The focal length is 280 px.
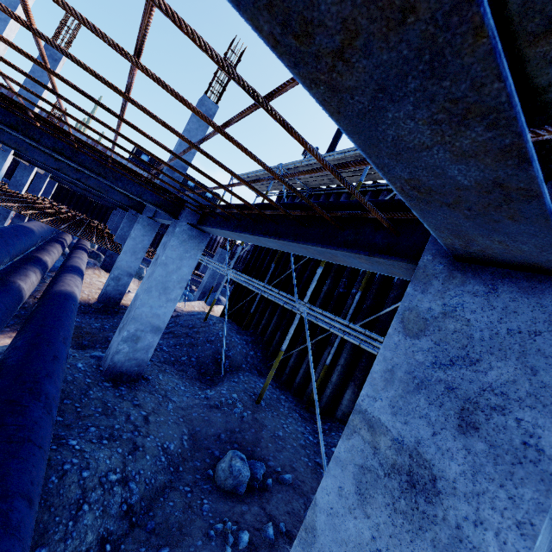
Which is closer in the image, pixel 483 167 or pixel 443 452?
pixel 483 167

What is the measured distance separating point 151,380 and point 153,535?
2.94 m

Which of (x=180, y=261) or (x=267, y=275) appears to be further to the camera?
(x=267, y=275)

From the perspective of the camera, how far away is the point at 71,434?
3.26 meters

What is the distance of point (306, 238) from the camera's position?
2393mm

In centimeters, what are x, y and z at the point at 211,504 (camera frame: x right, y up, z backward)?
(-75, -267, -322)

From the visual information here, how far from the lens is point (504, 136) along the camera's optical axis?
496mm

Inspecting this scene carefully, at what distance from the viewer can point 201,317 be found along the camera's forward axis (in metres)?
9.27

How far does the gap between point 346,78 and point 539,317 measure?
929 mm

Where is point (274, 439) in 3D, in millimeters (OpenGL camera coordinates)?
(-22, -2815, -4754)

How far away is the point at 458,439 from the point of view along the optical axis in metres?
0.90

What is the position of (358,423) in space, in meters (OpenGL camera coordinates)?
(0.35, -0.62, -1.16)

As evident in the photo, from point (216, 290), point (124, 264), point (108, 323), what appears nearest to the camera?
point (108, 323)

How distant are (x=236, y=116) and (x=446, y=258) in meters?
1.15

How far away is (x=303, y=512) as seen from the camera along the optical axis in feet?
11.2

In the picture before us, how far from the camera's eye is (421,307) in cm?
116

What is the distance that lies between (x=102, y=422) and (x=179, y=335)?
4.50m

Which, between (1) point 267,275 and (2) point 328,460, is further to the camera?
(1) point 267,275

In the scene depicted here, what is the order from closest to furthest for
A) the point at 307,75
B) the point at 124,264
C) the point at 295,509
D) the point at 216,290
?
the point at 307,75, the point at 295,509, the point at 124,264, the point at 216,290

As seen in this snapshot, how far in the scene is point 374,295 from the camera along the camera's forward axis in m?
6.57

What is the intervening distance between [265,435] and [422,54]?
5.35 metres

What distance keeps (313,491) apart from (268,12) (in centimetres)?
483

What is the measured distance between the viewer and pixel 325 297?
777 centimetres
